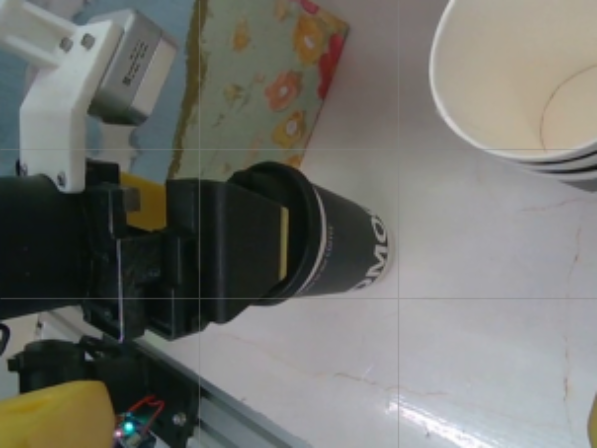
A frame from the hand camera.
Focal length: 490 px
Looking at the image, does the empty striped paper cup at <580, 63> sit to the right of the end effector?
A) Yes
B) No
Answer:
A) Yes
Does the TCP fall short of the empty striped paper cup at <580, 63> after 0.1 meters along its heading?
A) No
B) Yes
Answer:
B) Yes
